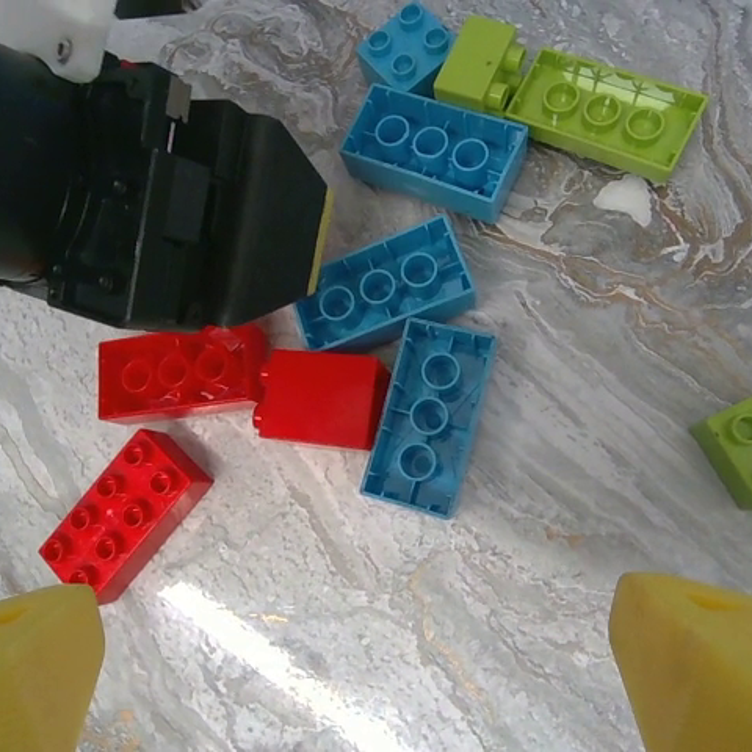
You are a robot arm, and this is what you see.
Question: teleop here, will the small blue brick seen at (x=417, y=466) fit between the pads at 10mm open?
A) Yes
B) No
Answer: B)

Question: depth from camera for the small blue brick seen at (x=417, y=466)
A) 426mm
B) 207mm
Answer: B)

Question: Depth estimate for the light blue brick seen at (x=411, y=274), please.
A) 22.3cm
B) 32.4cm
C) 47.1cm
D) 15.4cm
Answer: A)

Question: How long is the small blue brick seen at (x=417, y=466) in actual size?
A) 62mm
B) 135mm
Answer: A)

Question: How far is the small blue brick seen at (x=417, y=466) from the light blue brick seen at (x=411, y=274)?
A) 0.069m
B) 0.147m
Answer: A)

